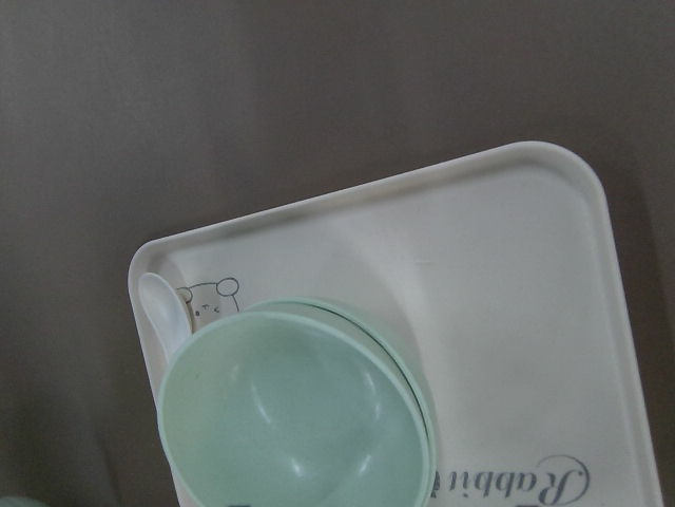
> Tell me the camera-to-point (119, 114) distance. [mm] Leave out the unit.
348
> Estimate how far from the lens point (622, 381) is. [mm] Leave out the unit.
228
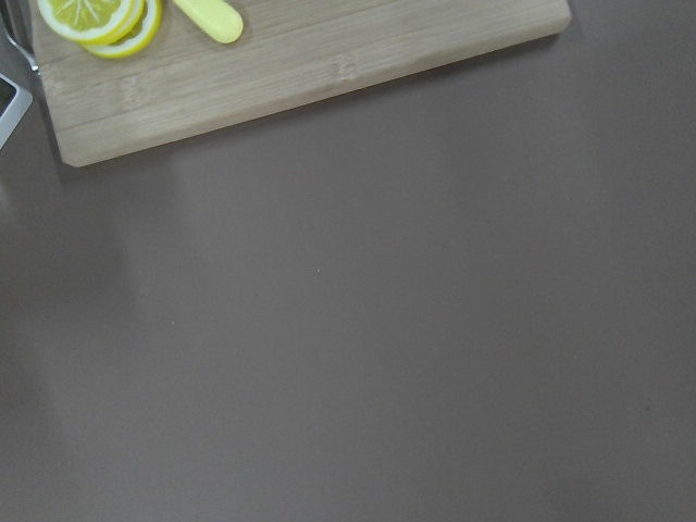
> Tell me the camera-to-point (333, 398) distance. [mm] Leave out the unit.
317
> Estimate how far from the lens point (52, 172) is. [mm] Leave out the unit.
325
